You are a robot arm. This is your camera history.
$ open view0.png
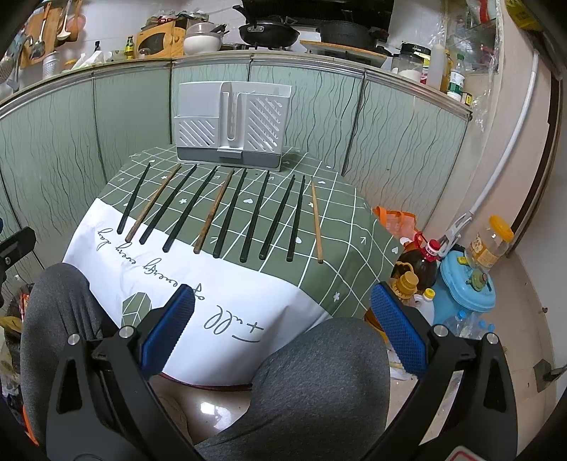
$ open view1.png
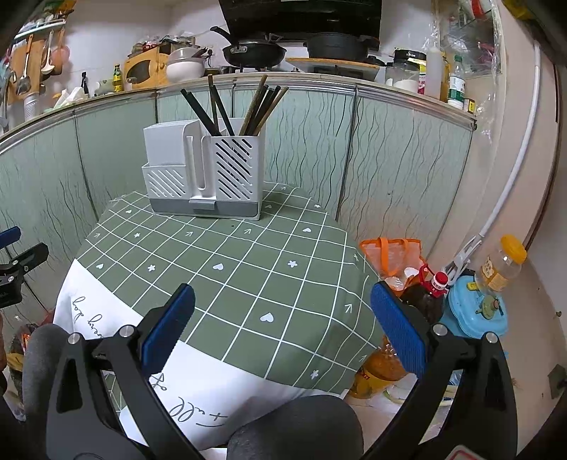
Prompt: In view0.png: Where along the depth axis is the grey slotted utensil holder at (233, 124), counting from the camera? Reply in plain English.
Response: Measured from the camera, the grey slotted utensil holder at (233, 124) is 0.399 meters away.

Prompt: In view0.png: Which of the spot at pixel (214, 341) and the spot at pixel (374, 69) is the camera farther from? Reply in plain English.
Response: In terms of distance to the camera, between the spot at pixel (214, 341) and the spot at pixel (374, 69) the larger belongs to the spot at pixel (374, 69).

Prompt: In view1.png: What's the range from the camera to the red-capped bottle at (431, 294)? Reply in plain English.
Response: The depth of the red-capped bottle at (431, 294) is 0.473 meters.

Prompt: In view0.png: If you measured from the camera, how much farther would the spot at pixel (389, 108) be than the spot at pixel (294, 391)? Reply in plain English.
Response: From the viewpoint, the spot at pixel (389, 108) is farther than the spot at pixel (294, 391) by approximately 0.463 meters.

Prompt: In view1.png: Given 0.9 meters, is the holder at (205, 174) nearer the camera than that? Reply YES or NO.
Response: YES

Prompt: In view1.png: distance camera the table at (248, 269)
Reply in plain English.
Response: The z-distance from the camera to the table at (248, 269) is 0.308 meters.

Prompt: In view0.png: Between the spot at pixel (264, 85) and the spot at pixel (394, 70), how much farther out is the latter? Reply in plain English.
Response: Seen from the camera, the spot at pixel (394, 70) lies further off than the spot at pixel (264, 85) by about 0.225 meters.

